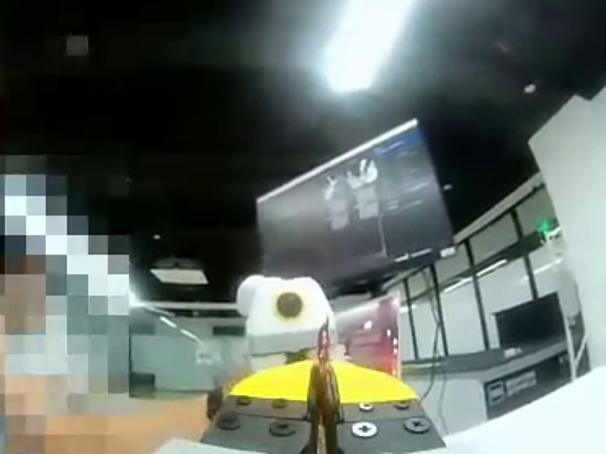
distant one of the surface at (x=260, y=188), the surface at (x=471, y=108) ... The surface at (x=260, y=188).
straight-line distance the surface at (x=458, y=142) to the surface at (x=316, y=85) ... 1.37 metres.
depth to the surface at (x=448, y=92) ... 2.14 metres.
